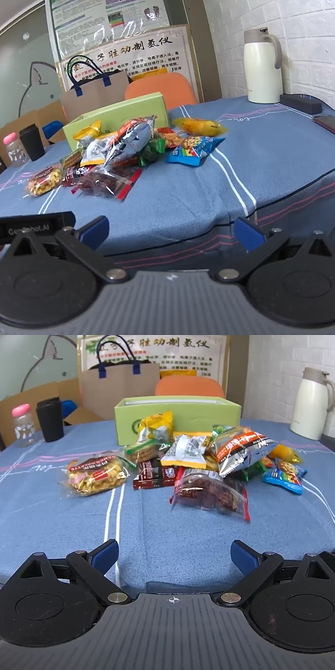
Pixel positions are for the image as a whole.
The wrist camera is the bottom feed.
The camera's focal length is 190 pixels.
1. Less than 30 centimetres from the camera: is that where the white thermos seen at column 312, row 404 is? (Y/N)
N
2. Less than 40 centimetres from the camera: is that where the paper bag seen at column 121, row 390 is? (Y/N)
N
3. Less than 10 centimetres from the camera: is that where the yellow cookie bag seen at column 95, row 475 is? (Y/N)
N
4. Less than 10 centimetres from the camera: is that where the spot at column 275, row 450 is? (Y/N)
N
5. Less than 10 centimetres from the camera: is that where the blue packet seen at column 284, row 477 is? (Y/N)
N
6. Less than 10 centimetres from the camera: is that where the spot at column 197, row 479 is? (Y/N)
N
